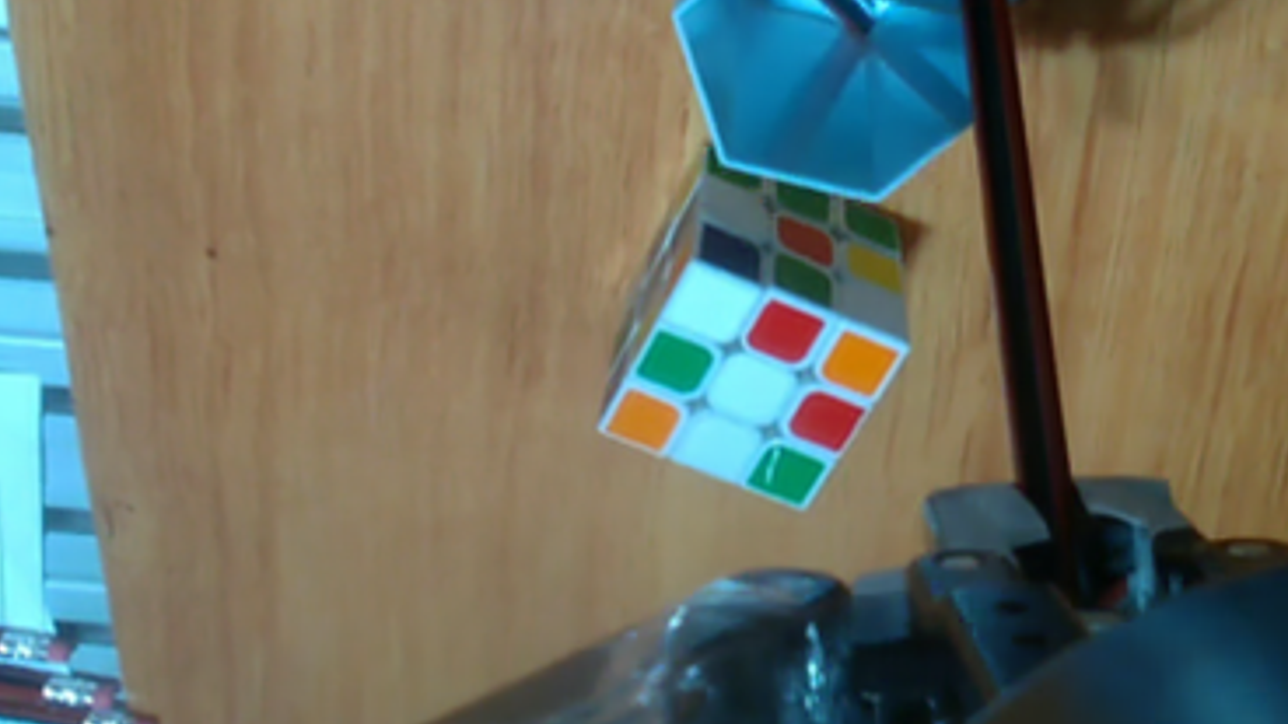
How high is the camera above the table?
It's 35.0 centimetres up.
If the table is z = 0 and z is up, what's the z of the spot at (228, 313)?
Its height is 0.0 centimetres.
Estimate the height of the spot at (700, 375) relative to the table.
It's 5.6 centimetres up.
